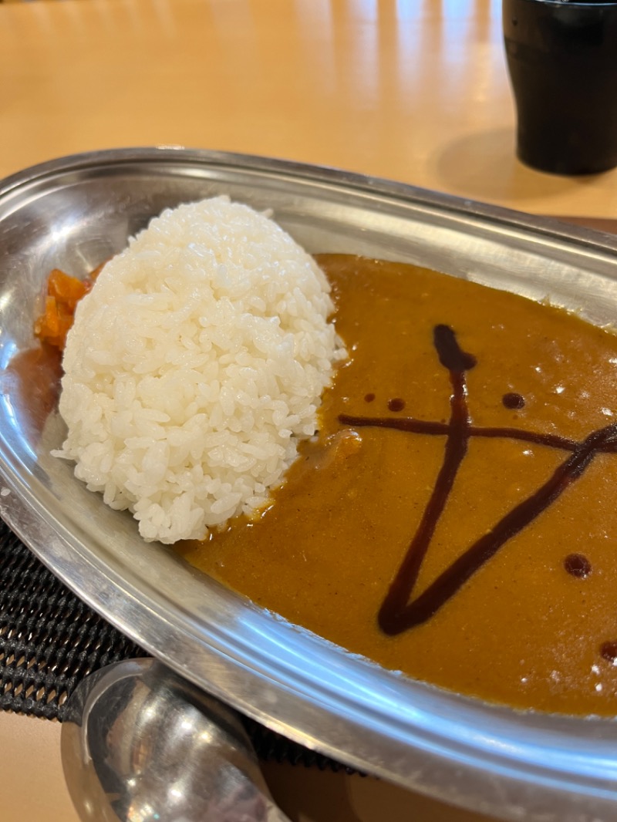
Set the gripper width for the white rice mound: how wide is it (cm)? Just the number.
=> 8.7
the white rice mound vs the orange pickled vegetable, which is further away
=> orange pickled vegetable
